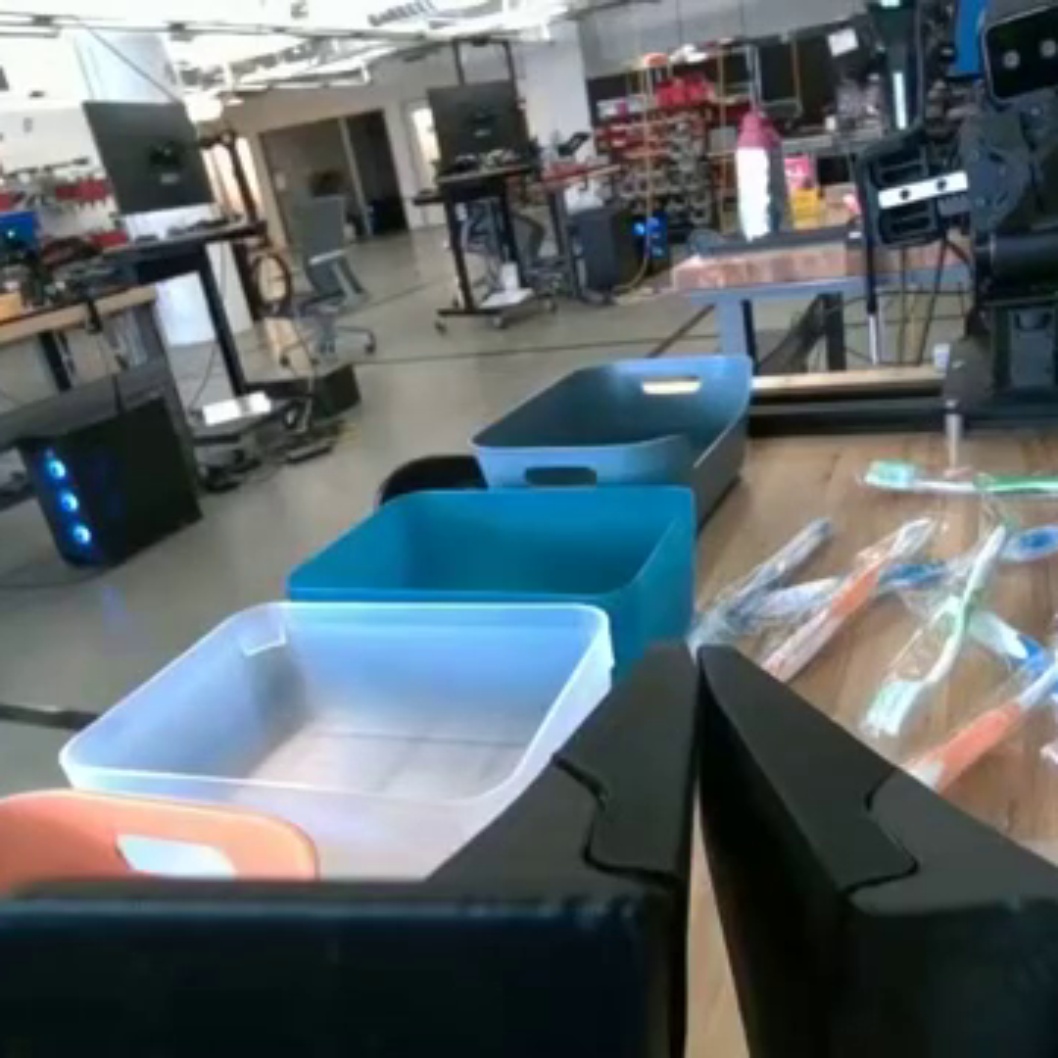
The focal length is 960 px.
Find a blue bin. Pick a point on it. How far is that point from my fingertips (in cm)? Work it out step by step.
Where the fingertips would meet: pixel (690, 704), depth: about 11.0 cm
Blue bin: pixel (509, 545), depth: about 55.7 cm
Forward = object depth - fingertip depth = 55.7 - 11.0 = 44.7 cm
Right of the fingertips: about -6.4 cm
Down from the fingertips: about -1.5 cm
Straight-line distance = sqrt(forward^2 + right^2 + down^2) = sqrt(44.7^2 + (-6.4)^2 + (-1.5)^2) = 45.2 cm
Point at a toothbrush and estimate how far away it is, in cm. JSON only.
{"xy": [953, 759], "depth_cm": 36.3}
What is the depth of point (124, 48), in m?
4.661
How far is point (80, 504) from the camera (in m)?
3.271
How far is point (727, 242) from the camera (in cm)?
201.9
